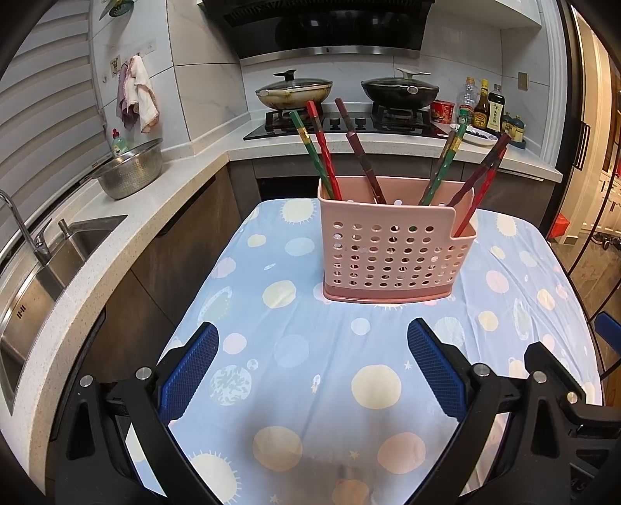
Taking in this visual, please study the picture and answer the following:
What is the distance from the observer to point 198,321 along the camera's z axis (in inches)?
11.56

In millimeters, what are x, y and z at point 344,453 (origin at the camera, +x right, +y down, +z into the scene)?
(31, 191, 166)

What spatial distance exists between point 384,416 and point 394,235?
186 mm

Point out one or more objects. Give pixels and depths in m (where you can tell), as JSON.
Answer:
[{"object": "stove", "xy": [341, 122]}, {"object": "desk", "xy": [295, 349], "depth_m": 0.259}, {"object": "utensil holder", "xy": [392, 248], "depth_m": 0.245}]

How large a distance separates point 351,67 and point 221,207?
931mm

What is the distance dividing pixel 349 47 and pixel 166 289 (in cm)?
121.3

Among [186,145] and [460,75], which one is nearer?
[186,145]

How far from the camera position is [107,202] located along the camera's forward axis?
57.1 centimetres

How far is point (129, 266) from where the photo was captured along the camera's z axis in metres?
0.364

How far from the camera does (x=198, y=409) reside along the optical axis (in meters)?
0.202

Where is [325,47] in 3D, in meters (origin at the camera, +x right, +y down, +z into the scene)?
(0.068, -0.960, 0.814)

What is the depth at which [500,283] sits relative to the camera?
292 millimetres

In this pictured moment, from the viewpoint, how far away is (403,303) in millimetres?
294

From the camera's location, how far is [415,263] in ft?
0.827

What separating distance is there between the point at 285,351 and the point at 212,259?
0.538 m

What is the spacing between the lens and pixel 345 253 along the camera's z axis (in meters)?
0.256

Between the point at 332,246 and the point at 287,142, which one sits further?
the point at 287,142

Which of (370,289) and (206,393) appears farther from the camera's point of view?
(370,289)
